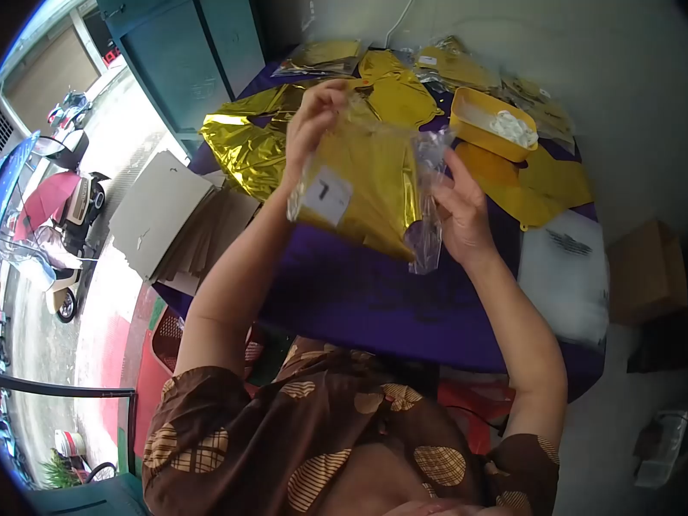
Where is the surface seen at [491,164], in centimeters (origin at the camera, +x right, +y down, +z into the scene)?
(28.7, -18.4, 43.4)

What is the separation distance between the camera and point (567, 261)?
0.339m

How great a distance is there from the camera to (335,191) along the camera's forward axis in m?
0.231

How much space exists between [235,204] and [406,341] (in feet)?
1.123

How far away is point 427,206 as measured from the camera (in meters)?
0.292

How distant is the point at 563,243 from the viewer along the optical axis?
1.165 feet

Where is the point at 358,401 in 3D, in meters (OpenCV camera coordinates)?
(0.014, 0.158, 0.261)

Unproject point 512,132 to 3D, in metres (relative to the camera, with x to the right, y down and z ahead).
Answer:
(0.325, -0.246, 0.397)

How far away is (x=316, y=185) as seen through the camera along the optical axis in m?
0.223

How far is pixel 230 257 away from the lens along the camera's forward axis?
28.9 centimetres

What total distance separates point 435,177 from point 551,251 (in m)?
0.263

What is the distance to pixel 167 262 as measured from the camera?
0.324 meters

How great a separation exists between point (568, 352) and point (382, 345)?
32.7 cm

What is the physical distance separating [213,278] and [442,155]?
0.319 meters

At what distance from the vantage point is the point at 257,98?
543 millimetres

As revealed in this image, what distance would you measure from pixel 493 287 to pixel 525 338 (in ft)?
0.258

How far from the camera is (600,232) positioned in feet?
1.166
